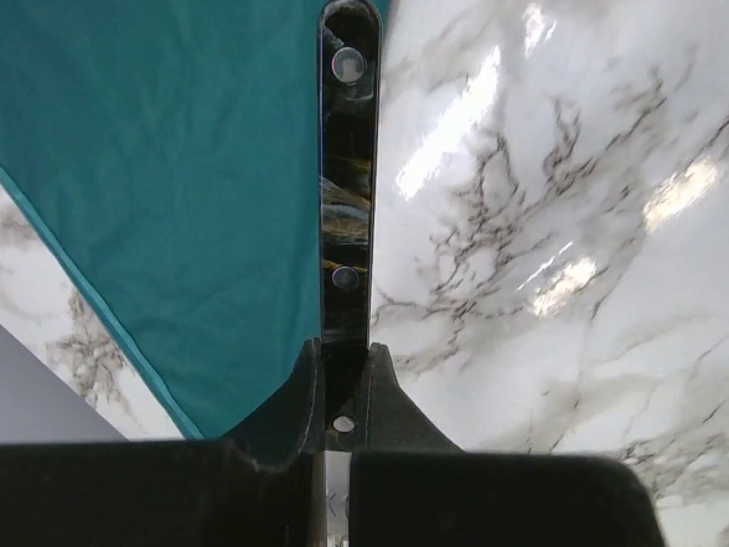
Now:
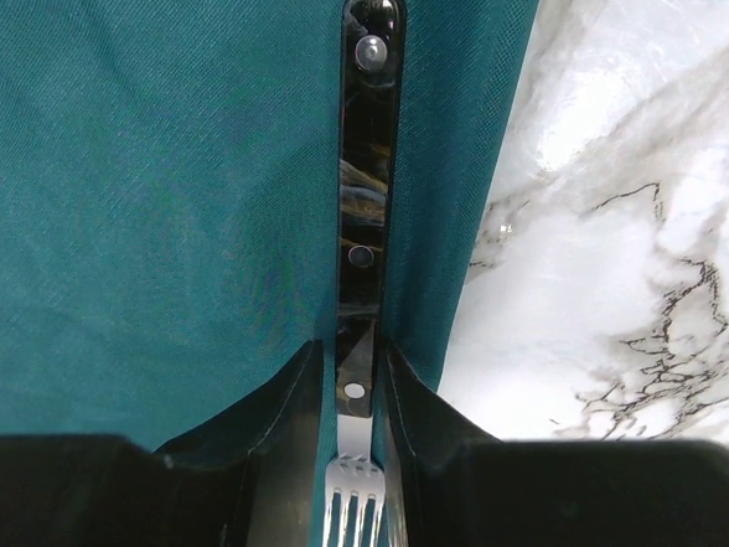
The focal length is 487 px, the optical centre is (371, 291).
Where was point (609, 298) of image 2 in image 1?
[445, 155]
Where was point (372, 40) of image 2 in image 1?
moved
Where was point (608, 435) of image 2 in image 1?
[452, 278]
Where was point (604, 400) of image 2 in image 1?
[447, 243]
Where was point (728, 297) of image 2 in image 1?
[515, 163]
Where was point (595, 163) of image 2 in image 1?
[432, 55]
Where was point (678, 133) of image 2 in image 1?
[475, 40]
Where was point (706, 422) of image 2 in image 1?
[514, 273]
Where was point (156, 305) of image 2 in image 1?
[189, 130]
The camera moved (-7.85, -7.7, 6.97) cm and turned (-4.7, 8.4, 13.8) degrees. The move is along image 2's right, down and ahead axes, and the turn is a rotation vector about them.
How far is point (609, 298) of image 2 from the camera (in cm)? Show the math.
Same point in image 1: (445, 155)
Lens distortion: small
Corrected for the turn = (445, 155) rotated by (4.7, -8.4, -13.8) degrees = (335, 107)
Parallax in x = 335 - 609 = -274 px
Pixels from centre = 335 - 371 = -36 px
Depth = (focal length * move right - pixels from centre * move ahead) / parallax = (487 * (-7.85) - (-36) * 6.97) / (-274) = (-3822.95 - (-250.92)) / (-274) = -3572.03 / (-274) = 13.0 cm
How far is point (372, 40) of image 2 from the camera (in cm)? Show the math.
Same point in image 1: it moved, so can't triangulate
Estimated depth: about 9.2 cm
